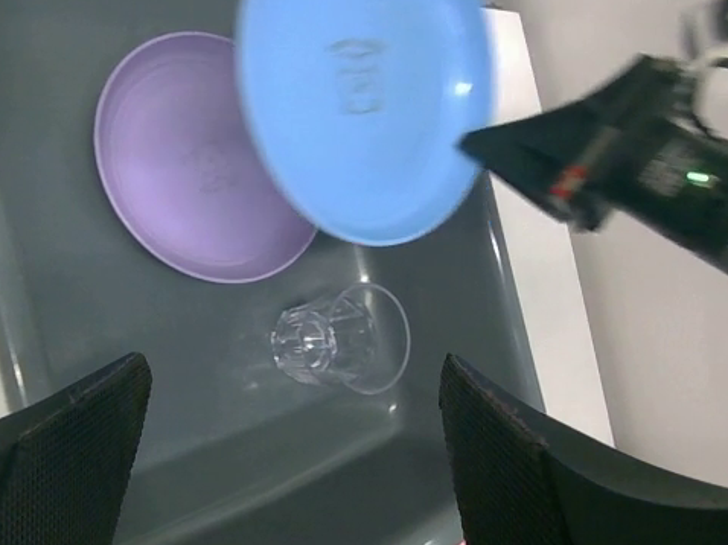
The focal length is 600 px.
<question>Which way should the lilac plate at (188, 184) slide to reach the nearer side edge of the photo, right or left?</question>
<answer>Left</answer>
<question>If each half of the frame held a separate inventory, which half's inventory, right or left, would contain the lilac plate at (188, 184)?</question>
<answer>Left</answer>
